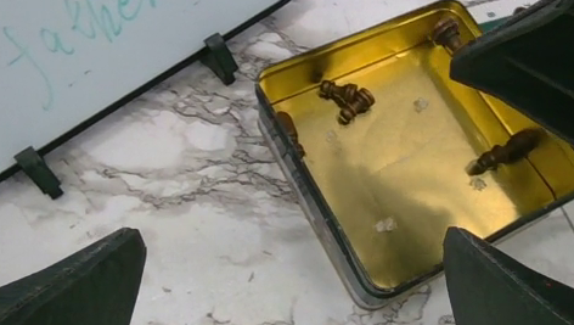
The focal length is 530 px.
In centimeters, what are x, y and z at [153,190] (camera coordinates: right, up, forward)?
(-9.4, -2.0, 37.9)

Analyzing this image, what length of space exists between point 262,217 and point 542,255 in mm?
200

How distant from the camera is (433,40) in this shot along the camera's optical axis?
1.403ft

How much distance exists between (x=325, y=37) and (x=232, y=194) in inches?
6.23

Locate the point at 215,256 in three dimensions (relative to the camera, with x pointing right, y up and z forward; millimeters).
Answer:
(-47, -63, 358)

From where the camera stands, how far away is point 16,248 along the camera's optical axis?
0.359m

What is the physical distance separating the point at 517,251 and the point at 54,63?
1.111ft

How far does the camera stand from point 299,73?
1.271 feet

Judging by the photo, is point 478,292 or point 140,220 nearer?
point 478,292

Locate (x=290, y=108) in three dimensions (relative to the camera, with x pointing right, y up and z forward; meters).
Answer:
(0.003, 0.041, 0.406)

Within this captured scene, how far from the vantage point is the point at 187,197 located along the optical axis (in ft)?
1.235

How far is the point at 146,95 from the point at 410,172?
209 millimetres

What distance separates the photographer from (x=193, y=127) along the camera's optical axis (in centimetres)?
40.1

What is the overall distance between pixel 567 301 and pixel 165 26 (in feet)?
1.127

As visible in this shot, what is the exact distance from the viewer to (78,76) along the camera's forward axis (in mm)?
361

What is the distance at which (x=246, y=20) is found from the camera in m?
0.411

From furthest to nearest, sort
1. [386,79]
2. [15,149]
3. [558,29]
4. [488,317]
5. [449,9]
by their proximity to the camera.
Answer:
1. [386,79]
2. [449,9]
3. [15,149]
4. [558,29]
5. [488,317]

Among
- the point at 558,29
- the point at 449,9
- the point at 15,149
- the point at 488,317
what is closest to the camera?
the point at 488,317

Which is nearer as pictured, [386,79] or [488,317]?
[488,317]

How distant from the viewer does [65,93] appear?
360mm

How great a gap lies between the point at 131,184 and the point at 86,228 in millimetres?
42

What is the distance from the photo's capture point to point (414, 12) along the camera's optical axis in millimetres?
385

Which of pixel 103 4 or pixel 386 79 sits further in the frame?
pixel 386 79
